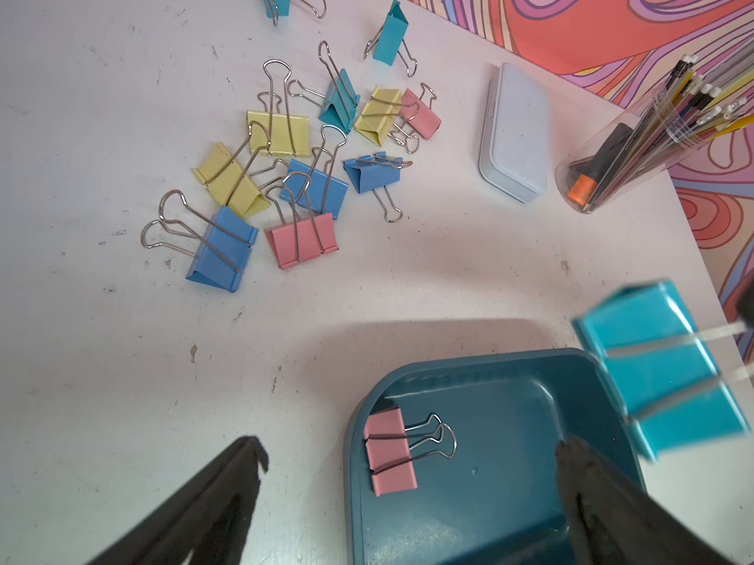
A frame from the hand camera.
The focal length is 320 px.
[INFO] L/R of the blue clip at pixel <645, 314> w.r.t. gripper: Right.
[INFO] end effector centering move for the yellow clip at pixel <249, 203>: Left: 4.8 inches / up: 1.0 inches.
[INFO] jaw tip to the pink binder clip at pixel <302, 240> distance: 7.9 inches.
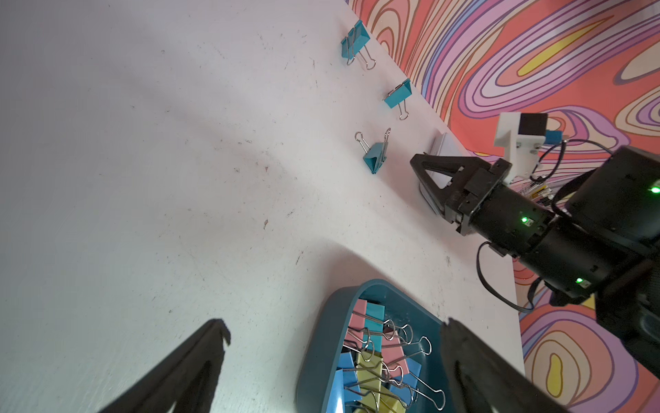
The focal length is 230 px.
[INFO] L/R of the blue clip at pixel <356, 39> w.r.t. gripper: Right.
